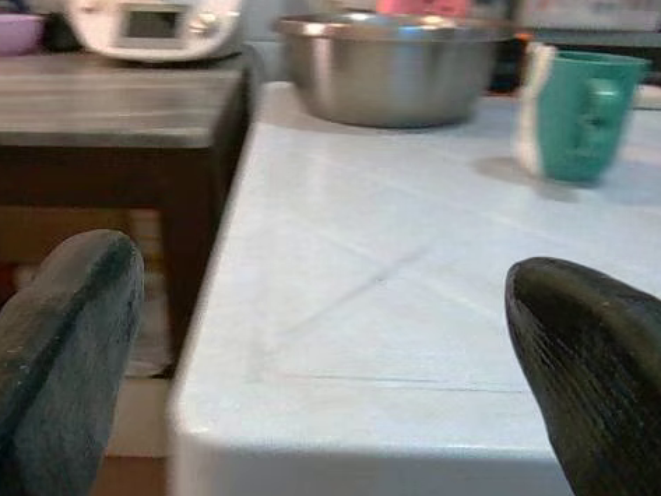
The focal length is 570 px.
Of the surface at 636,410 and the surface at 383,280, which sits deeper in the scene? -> the surface at 383,280
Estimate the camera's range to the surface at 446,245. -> 13.5 in
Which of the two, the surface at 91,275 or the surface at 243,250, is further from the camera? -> the surface at 243,250
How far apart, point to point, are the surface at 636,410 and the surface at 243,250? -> 10.5 in
